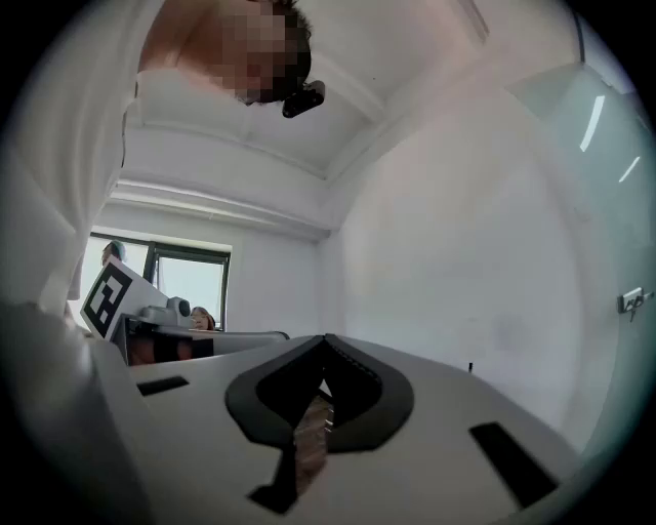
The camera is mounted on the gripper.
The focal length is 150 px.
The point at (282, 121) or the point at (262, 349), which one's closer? the point at (262, 349)
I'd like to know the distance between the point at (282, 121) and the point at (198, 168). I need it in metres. 1.18 m
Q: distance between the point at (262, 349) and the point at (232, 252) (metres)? 1.68 m
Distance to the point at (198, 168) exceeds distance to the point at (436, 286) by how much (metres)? 0.43 m
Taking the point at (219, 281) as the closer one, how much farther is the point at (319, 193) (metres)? 0.75 m
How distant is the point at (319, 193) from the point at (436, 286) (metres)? 1.99 m
